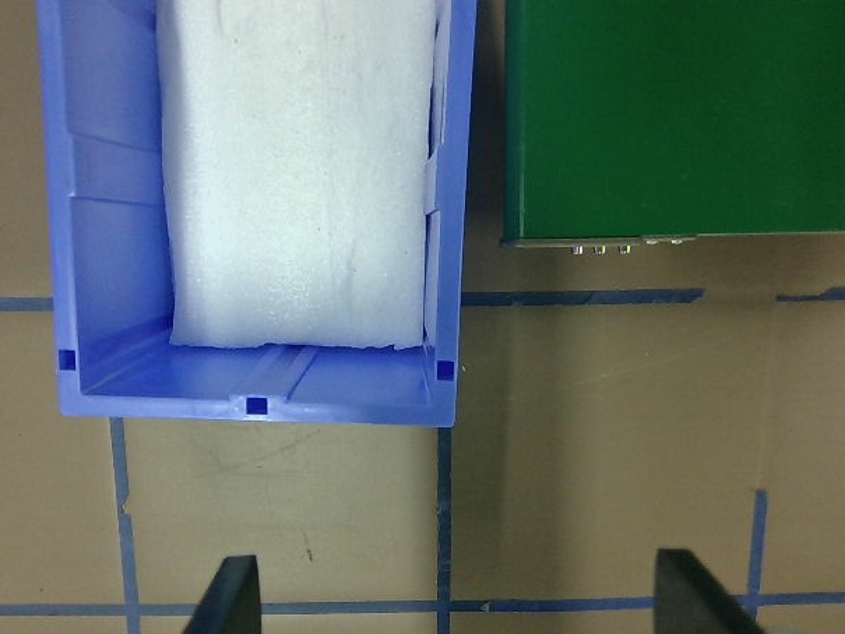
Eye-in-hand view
[request] How far must the end effector move forward until its tips are level with the white foam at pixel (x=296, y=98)? Tell me briefly.
[reply] Around 26.5 centimetres to go.
[request] i need the depth for the blue bin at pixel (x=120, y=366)
Tell me briefly.
[reply] Close to 36.6 centimetres.
[request] Compute the x-y correction (gripper frame, no approach) needed to point the gripper at the blue bin. Tell me briefly.
[reply] Move 17.3 centimetres to the left and 1.8 centimetres up.
[request] Tell me if the white foam is further right than the fingers. (Y/N)
[reply] N
